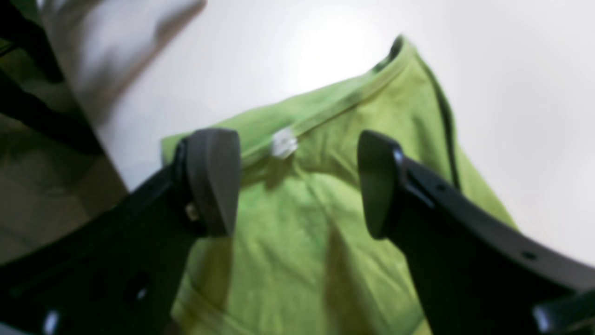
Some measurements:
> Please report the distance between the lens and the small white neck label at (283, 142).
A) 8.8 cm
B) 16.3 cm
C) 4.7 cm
B
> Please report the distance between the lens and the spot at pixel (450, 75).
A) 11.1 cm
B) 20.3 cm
B
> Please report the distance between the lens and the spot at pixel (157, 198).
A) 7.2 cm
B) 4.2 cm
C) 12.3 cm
A
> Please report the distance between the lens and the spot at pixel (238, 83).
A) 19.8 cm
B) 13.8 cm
A
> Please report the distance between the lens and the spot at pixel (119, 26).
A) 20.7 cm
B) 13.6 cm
A
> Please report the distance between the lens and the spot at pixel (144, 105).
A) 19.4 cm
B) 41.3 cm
A
